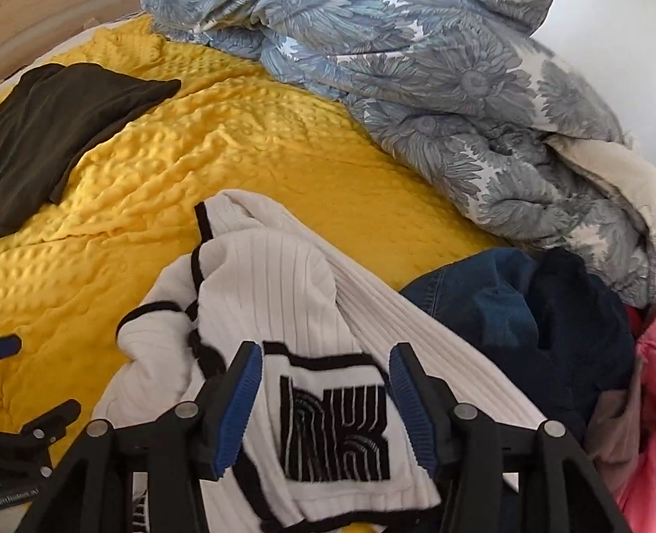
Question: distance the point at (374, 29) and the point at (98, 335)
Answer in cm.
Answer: about 40.6 centimetres

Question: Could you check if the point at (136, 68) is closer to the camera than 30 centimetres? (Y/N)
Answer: N

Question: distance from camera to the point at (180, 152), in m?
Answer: about 0.321 metres

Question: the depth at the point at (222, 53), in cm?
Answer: about 47.8 centimetres

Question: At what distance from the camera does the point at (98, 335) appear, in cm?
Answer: about 20.4 centimetres

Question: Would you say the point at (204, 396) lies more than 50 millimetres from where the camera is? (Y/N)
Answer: Y

